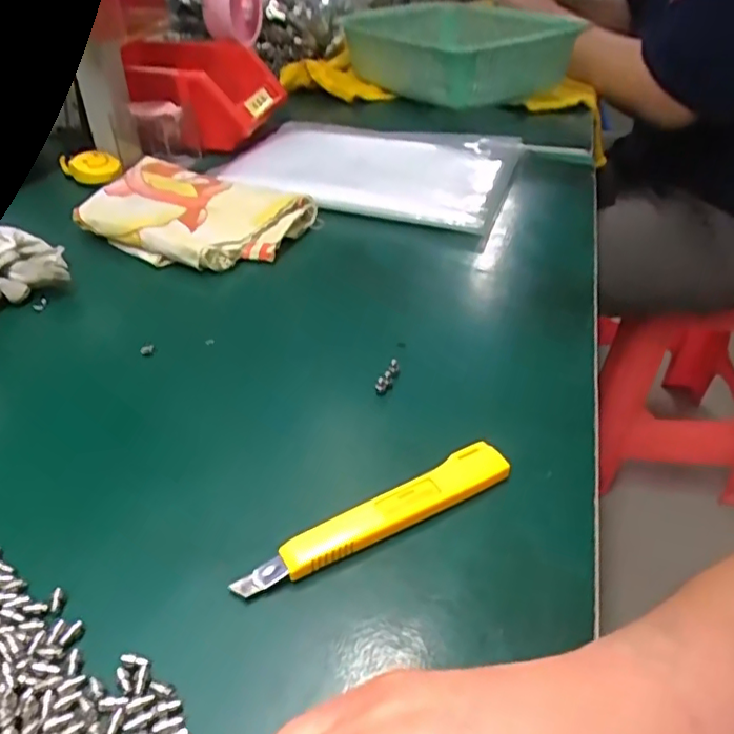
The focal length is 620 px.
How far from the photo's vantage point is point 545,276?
0.445 meters

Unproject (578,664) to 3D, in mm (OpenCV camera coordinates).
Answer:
(63, 89, 186)

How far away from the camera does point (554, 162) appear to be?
637mm

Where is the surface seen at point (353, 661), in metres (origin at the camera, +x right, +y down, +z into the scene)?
(-0.005, 0.111, 0.235)

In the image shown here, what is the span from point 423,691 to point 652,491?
1192 millimetres

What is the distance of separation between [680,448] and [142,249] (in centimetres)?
105.8

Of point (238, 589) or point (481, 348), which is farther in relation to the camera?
point (481, 348)

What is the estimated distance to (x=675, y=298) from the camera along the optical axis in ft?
2.980

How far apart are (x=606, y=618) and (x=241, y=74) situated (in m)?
1.139

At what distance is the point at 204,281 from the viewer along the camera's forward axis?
1.561 ft

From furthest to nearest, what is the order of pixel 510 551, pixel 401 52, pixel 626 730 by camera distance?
pixel 401 52 → pixel 510 551 → pixel 626 730

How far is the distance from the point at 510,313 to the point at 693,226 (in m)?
0.622

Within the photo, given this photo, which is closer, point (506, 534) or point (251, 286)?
point (506, 534)

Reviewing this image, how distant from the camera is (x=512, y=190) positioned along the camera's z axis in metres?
0.577

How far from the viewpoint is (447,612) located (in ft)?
0.821

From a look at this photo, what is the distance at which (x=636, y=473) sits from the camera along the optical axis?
1201 millimetres

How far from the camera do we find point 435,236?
506 mm

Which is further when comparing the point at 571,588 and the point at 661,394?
the point at 661,394

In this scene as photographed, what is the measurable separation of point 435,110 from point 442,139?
200mm

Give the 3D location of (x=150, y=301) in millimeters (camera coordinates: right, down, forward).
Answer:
(-165, -50, 474)

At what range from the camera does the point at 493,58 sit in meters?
0.712

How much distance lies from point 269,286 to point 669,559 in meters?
1.137

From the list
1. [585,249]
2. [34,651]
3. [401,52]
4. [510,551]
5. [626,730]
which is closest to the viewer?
[626,730]
